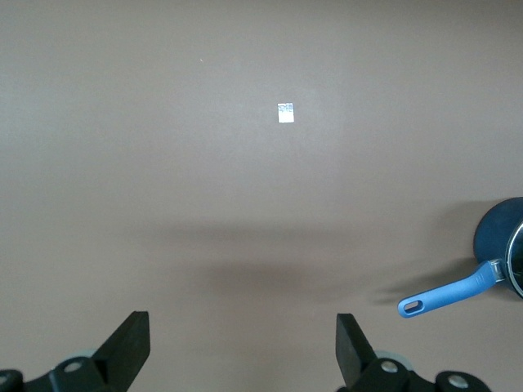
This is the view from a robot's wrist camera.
Operator: Left or right: which way must the jaws travel to line up with the handle? Tell me briefly.
Robot: Looks like right.
Operator: would 200 millimetres of forward travel leave the gripper short of the handle
Robot: yep
